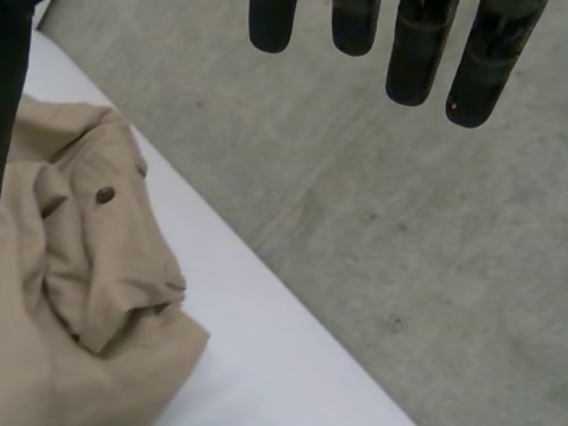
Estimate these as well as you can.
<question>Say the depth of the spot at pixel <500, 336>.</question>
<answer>The depth is 0.609 m.</answer>
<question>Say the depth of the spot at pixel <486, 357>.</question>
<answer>The depth is 0.615 m.</answer>
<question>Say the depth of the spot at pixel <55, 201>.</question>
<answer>The depth is 0.382 m.</answer>
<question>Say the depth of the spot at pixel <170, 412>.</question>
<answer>The depth is 0.447 m.</answer>
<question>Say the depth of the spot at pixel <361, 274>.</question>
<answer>The depth is 0.679 m.</answer>
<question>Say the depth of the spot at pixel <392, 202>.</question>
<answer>The depth is 0.663 m.</answer>
